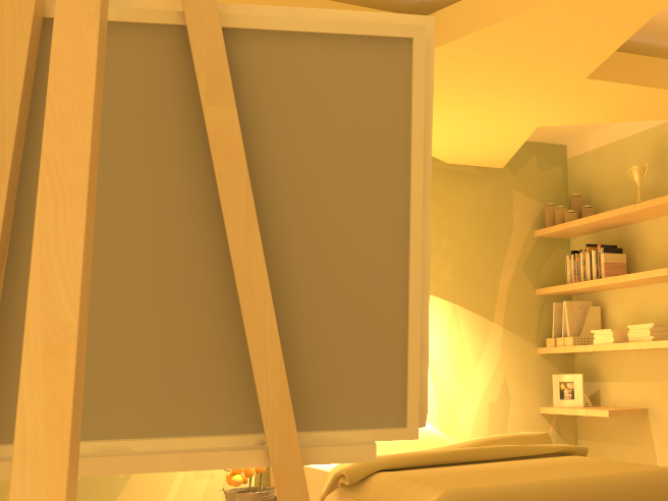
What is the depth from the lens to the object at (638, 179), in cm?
545.2
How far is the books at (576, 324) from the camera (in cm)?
593.7
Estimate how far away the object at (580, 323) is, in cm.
591.7
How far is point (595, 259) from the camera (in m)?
5.781
